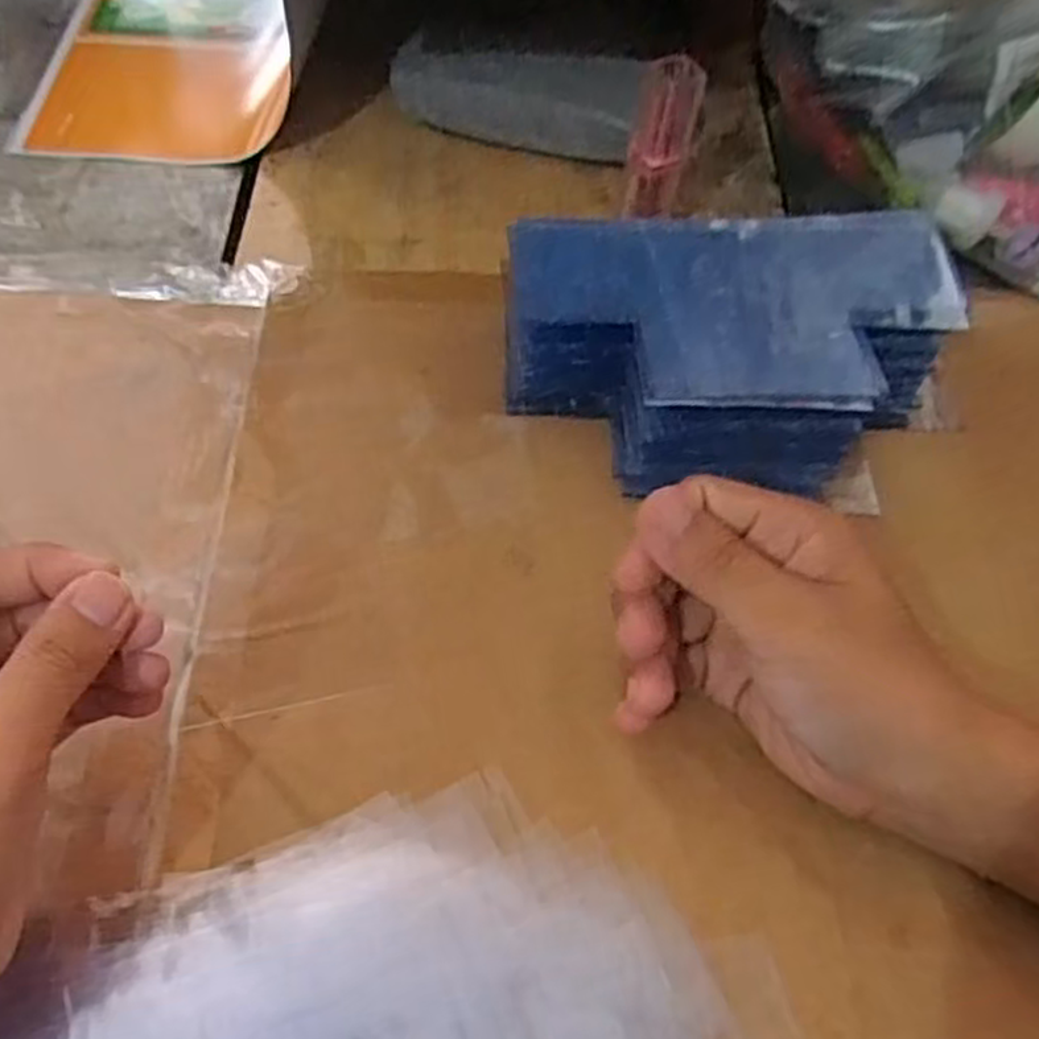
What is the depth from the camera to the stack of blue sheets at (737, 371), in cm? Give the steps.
Edge pixels: (504, 336), (968, 325)
Actual size across the line of sight ≈ 19.4 cm
Apparent size = √((968 - 504)² + (336 - 325)²) = 464 px
Focal length ≈ 910 px
Distance from the camera = focal length · actual size / apparent size = 910 · 19.4 / 464 = 38.0 cm
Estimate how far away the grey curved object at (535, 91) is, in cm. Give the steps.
Edge pixels: (389, 83), (638, 110)
Actual size across the line of sight ≈ 13.5 cm
Apparent size = √((638 - 389)² + (110 - 83)²) = 250 px
Distance from the camera = focal length · actual size / apparent size = 910 · 13.5 / 250 = 49.1 cm
